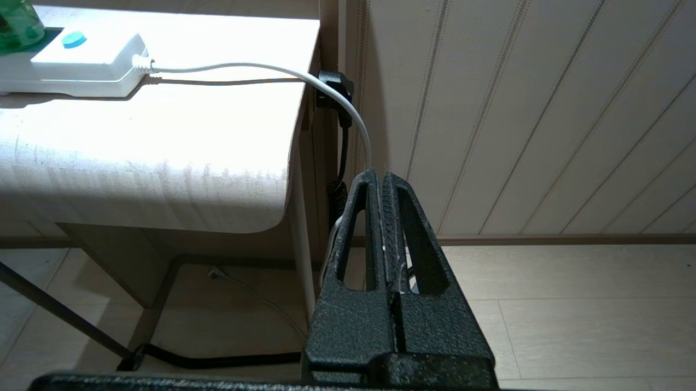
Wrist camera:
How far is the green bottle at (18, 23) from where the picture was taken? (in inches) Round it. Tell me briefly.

I'd estimate 9 inches.

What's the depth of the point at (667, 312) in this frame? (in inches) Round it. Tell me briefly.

Somewhere near 35 inches.

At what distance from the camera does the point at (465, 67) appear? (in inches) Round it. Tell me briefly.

24 inches.

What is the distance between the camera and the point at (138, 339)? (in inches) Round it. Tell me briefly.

About 32 inches from the camera.

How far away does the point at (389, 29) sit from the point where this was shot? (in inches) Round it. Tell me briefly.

22 inches, roughly.

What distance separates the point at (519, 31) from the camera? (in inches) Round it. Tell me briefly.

Its depth is about 22 inches.

